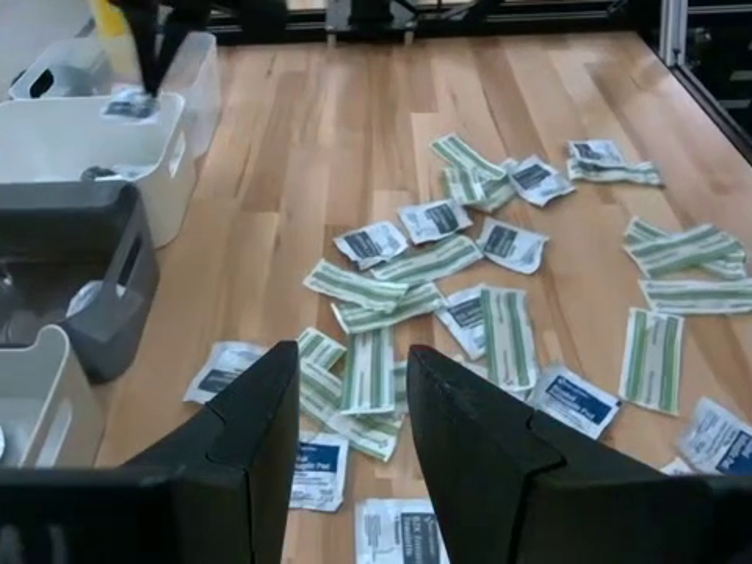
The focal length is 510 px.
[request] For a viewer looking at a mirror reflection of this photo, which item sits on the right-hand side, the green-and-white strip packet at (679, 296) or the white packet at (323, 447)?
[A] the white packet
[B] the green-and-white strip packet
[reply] A
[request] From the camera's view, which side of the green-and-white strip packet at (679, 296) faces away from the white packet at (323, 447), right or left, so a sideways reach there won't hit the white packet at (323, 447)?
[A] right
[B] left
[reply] A
